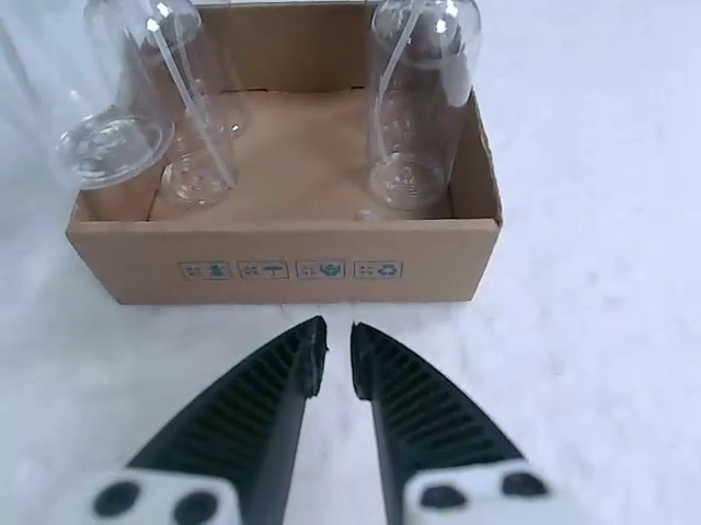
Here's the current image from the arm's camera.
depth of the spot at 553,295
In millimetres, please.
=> Estimated at 226 mm.
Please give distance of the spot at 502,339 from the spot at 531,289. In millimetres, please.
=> Just about 31 mm.
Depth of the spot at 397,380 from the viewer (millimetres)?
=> The camera is 113 mm from the spot at 397,380.
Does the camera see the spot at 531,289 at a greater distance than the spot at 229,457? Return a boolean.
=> True
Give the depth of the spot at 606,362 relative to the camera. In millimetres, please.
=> The depth is 208 mm.
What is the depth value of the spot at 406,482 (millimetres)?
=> It's roughly 79 mm from the lens.
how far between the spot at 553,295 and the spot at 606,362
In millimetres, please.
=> It comes to 36 mm.
